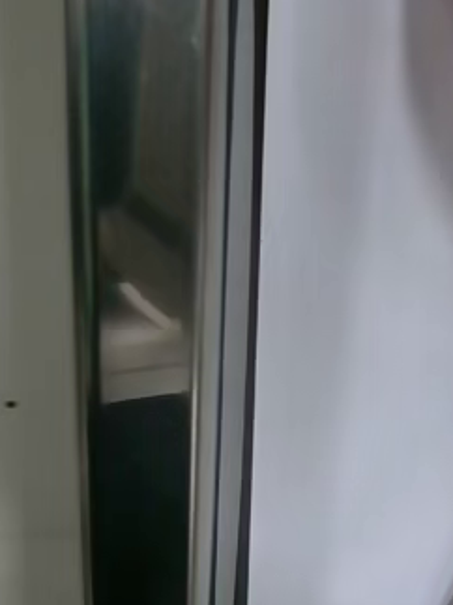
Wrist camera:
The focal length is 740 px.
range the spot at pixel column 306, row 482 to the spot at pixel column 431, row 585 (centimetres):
4.0
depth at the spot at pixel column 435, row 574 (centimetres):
15.9
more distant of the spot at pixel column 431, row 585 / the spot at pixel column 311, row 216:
spot at pixel column 431, row 585
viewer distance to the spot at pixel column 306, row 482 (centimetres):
14.6
